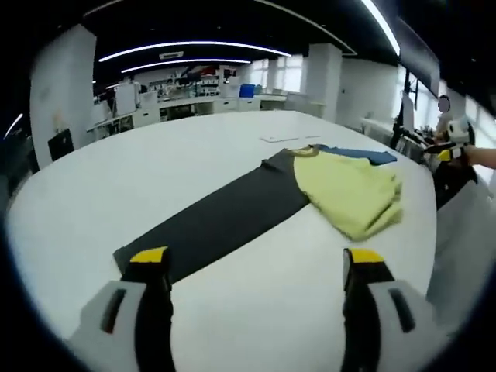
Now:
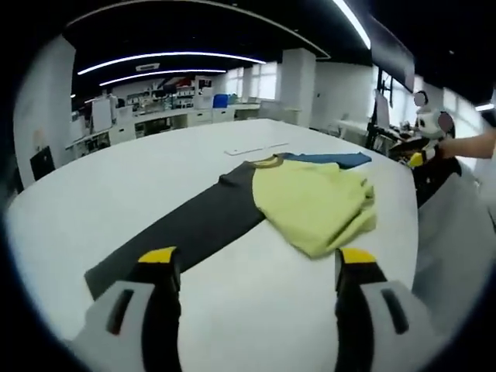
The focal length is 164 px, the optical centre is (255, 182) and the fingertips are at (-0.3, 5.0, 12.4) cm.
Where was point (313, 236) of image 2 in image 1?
[354, 221]
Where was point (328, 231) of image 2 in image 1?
[366, 218]
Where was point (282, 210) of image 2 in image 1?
[325, 196]
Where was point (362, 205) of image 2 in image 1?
[392, 199]
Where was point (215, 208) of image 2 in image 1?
[260, 190]
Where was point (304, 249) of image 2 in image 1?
[346, 232]
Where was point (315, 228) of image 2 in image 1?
[355, 214]
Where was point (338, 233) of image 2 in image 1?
[374, 221]
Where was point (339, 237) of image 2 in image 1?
[374, 225]
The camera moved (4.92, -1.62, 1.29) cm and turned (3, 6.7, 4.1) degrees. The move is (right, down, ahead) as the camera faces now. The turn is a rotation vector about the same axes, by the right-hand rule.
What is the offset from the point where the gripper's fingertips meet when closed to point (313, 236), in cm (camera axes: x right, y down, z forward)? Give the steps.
Same point in image 1: (354, 221)
Lens distortion: too large to triangulate
Estimated depth ~ 22.1 cm
Right of the camera ~ 8.5 cm
Down from the camera ~ 8.0 cm
From the fingertips = (right, down, depth) - fingertips = (8.5, 8.0, 22.1) - (-0.3, 5.0, 12.4) = (8.8, 3.0, 9.7) cm
Between the fingers? no
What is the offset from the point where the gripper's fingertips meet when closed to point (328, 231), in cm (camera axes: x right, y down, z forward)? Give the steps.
Same point in image 1: (366, 218)
Lens distortion: too large to triangulate
Estimated depth ~ 22.4 cm
Right of the camera ~ 11.2 cm
Down from the camera ~ 7.5 cm
From the fingertips = (right, down, depth) - fingertips = (11.2, 7.5, 22.4) - (-0.3, 5.0, 12.4) = (11.5, 2.5, 10.0) cm
Between the fingers? no
